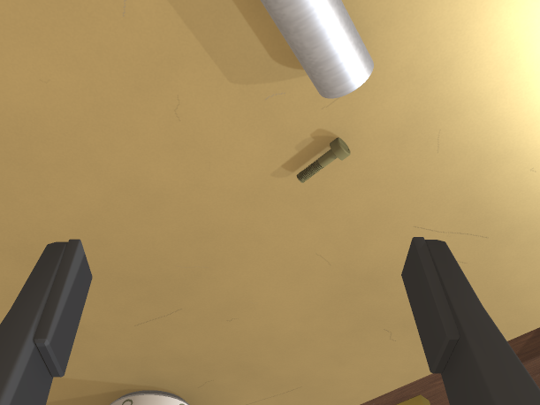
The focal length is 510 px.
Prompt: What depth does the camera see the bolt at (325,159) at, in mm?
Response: Somewhere near 181 mm.

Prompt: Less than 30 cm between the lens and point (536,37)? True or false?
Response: true

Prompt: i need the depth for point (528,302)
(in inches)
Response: It's 10.2 in away.

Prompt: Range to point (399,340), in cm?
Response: Approximately 27.3 cm.

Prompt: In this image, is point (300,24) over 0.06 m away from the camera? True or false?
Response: true

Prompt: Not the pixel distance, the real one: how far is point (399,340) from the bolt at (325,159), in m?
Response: Approximately 0.137 m.

